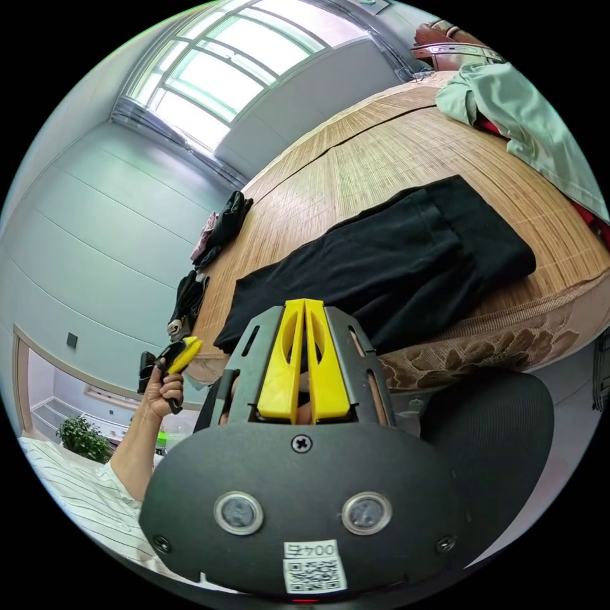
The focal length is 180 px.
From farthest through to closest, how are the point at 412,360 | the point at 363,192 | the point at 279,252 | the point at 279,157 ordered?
the point at 279,157 > the point at 279,252 > the point at 363,192 > the point at 412,360

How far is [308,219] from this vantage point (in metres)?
0.549

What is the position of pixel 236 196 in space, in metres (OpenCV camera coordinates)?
(-0.467, -0.801, 1.052)

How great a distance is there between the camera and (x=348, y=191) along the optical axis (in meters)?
0.464

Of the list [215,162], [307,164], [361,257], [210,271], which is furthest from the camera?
[215,162]

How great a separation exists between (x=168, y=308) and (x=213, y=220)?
53.66 inches

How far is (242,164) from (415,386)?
3674mm

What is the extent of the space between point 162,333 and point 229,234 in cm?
162.3

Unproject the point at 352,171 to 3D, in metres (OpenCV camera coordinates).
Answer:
(0.175, -0.486, 0.499)

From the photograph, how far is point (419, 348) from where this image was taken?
22.3cm

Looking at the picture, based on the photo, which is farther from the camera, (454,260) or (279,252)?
(279,252)

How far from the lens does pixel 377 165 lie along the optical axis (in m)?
0.426

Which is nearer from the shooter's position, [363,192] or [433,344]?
[433,344]

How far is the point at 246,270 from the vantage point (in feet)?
2.345

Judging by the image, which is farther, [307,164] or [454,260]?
[307,164]

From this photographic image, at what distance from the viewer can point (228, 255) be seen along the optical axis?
102.4 cm

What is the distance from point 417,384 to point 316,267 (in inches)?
12.26

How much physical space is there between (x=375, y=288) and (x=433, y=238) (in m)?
0.124

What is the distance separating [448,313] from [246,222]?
1199 mm

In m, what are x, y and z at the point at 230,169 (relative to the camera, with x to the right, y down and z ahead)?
(-1.280, -2.496, 2.420)

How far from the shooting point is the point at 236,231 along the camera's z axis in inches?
42.45

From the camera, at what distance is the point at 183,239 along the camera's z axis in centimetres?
213.5

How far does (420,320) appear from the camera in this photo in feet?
0.671
